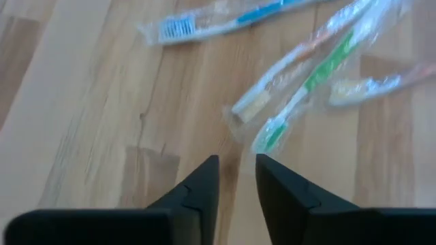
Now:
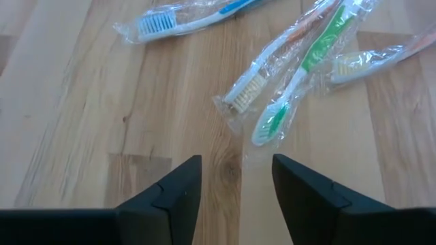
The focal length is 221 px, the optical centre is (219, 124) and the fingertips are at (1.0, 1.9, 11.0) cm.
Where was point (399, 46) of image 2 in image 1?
[397, 76]
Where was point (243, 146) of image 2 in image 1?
[243, 154]
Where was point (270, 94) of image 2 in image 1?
[272, 109]
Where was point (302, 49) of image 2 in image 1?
[308, 69]
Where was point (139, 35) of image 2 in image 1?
[159, 38]
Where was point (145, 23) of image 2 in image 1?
[166, 27]
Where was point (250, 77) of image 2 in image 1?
[256, 93]
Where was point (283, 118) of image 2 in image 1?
[279, 135]
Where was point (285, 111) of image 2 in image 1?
[282, 128]
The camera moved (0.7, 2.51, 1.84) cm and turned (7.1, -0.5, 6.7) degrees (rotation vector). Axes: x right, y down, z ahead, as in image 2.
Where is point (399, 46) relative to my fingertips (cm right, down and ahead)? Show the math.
In image 1: (397, 76)
Lens distortion: small
Corrected for the turn = (397, 76) rotated by (-7.1, 0.5, -6.7) degrees = (391, 84)
Parallax in y = 84 - 46 = 38 px
Pixels from centre = 84 - 124 = -40 px
Depth = (focal length × move down - pixels from centre × move ahead) / parallax = (221 × 2.51 - (-40) × 1.84) / 38 = (554.71 - (-73.6)) / 38 = 628.31 / 38 = 16.5 cm
Right of the camera ≈ 13.6 cm
Down from the camera ≈ -5.9 cm
Offset = (right, down, depth) - fingertips = (13.6, -5.9, 16.5) - (1.0, 1.9, 11.0) = (12.6, -7.8, 5.5) cm
Between the fingers? no
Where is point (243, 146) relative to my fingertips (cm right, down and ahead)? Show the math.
In image 1: (243, 154)
Lens distortion: small
Corrected for the turn = (243, 154) rotated by (-7.1, 0.5, -6.7) degrees = (251, 179)
Parallax in y = 179 - 146 = 33 px
Pixels from centre = 179 - 124 = 55 px
Depth = (focal length × move down - pixels from centre × move ahead) / parallax = (221 × 2.51 - 55 × 1.84) / 33 = (554.71 - 101.2) / 33 = 453.51 / 33 = 13.7 cm
Right of the camera = (x - centre x) × depth / focal length = (243 - 219) × 13.7 / 221 = 1.5 cm
Down from the camera = (y - centre y) × depth / focal length = (146 - 124) × 13.7 / 221 = 1.4 cm
Offset = (right, down, depth) - fingertips = (1.5, 1.4, 13.7) - (1.0, 1.9, 11.0) = (0.5, -0.5, 2.7) cm
Between the fingers? no
